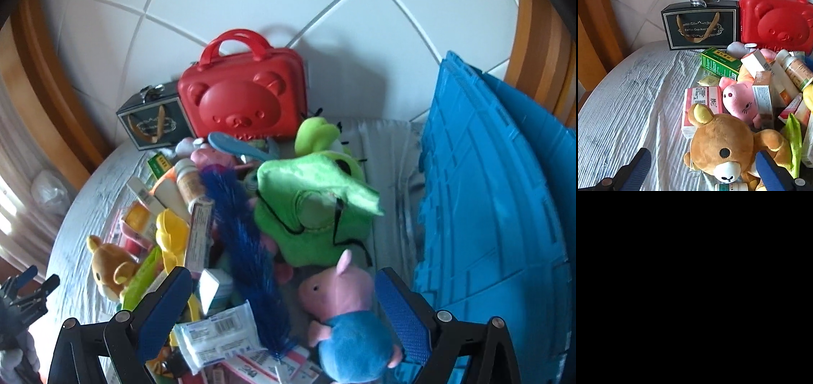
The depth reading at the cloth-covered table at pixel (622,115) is 16.1 inches.
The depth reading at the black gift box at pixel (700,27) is 20.4 inches.
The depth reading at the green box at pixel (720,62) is 16.9 inches.
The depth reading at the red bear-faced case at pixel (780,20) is 15.3 inches.
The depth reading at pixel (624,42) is 26.8 inches.
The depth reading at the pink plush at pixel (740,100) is 10.8 inches.
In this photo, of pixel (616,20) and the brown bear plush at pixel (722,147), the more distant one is pixel (616,20).
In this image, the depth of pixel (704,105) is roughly 9.0 inches.
